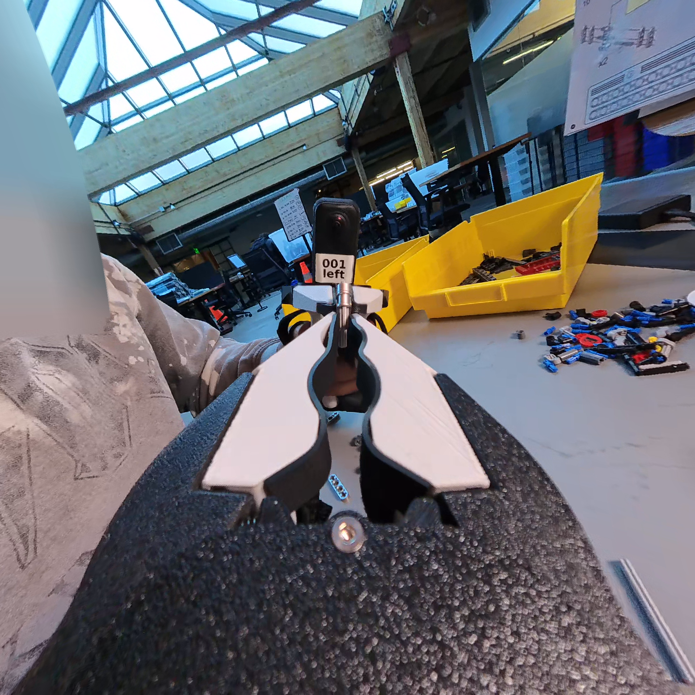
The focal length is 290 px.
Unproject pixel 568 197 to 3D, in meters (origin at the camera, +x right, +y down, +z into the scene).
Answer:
(0.377, -0.255, 0.497)

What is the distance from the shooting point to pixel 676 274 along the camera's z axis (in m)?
0.32

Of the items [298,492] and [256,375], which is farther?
[256,375]

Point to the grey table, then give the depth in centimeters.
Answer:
[526,413], 23.5 centimeters

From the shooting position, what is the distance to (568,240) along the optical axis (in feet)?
1.04

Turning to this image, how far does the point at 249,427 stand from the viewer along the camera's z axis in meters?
0.08

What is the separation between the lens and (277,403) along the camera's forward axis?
8.4 centimetres

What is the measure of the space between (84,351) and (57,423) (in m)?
0.07

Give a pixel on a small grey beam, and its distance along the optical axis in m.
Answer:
(338,487), 0.241 m

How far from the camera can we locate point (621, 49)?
24.1 cm

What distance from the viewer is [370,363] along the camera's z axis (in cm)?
10.1

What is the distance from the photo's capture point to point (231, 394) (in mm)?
87

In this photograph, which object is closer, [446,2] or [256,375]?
[256,375]

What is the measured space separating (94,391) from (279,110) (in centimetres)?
554.4

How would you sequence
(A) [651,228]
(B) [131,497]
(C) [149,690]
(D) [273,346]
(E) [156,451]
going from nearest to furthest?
(C) [149,690]
(B) [131,497]
(E) [156,451]
(D) [273,346]
(A) [651,228]

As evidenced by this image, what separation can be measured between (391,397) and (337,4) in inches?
268.26

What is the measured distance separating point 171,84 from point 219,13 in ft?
4.30

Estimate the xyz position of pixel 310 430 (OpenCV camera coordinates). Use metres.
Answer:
(-0.010, 0.022, 0.076)

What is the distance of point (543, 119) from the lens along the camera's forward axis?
428.2 cm
